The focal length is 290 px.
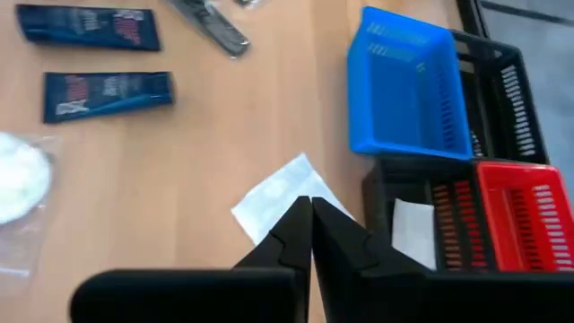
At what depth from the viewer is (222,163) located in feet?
0.872

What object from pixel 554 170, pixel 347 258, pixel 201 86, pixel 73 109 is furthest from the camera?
pixel 554 170

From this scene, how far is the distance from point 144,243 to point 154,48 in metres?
0.178

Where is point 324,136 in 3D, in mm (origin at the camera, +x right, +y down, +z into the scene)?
(41, -24, 304)

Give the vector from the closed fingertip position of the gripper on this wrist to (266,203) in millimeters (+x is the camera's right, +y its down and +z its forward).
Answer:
(-27, 21, 158)

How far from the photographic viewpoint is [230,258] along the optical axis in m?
0.245

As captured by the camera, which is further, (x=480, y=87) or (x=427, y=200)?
(x=480, y=87)

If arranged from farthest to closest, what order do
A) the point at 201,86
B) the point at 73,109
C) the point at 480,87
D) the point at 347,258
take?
the point at 480,87, the point at 201,86, the point at 73,109, the point at 347,258

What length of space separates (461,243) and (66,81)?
1.263 ft

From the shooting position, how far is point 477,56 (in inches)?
14.28

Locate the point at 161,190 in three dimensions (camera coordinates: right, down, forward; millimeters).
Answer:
(-103, 25, 245)

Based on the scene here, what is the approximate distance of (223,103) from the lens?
28.3cm

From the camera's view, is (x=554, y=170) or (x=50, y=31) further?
(x=554, y=170)

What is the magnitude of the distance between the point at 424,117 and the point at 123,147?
1.034ft

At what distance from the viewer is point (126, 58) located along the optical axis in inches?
10.52

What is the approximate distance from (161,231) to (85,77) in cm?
14.3

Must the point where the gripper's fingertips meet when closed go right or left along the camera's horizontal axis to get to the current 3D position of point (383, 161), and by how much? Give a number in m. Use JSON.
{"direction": "right", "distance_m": 0.077}

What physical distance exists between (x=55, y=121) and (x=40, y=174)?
46 mm

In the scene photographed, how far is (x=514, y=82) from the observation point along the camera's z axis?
35.5 cm

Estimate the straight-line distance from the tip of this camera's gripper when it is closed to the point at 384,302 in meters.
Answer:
0.062

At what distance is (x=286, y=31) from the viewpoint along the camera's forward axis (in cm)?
32.9

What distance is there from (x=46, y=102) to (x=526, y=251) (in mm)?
500

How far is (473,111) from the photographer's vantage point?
0.378 meters

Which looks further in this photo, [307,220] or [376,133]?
[376,133]

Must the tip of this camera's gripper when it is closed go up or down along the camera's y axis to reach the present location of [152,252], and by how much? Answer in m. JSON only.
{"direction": "down", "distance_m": 0.054}

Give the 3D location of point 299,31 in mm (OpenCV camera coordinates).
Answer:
(16, -147, 334)

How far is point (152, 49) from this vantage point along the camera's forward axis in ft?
0.902
